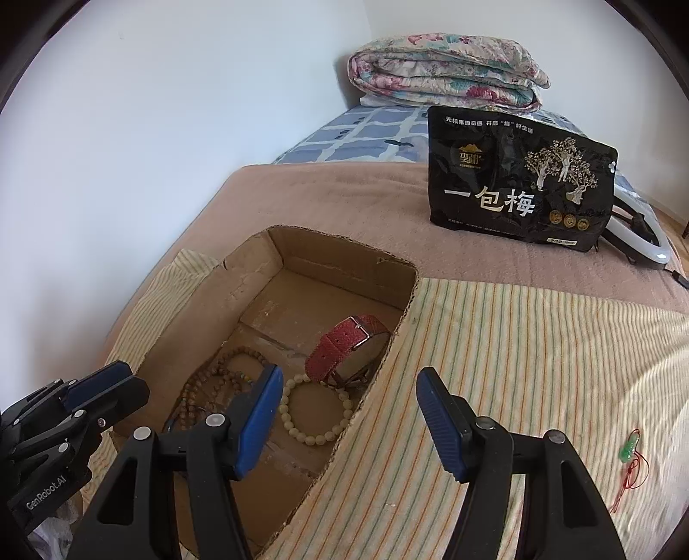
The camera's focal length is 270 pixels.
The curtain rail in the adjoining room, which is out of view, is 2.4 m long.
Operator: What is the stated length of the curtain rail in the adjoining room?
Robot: The curtain rail is stated to be 2.4 m long.
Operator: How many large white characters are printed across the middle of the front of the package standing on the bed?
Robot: Three characters
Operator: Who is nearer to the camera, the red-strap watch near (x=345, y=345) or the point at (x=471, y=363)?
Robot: The red-strap watch near (x=345, y=345).
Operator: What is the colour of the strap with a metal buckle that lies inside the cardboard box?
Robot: The strap is red.
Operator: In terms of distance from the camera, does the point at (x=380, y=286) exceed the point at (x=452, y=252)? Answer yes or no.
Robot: No.
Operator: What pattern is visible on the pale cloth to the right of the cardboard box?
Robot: The cloth has a pattern of stripes.
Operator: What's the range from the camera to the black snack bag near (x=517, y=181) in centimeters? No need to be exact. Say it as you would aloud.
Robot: Twenty-three centimetres.
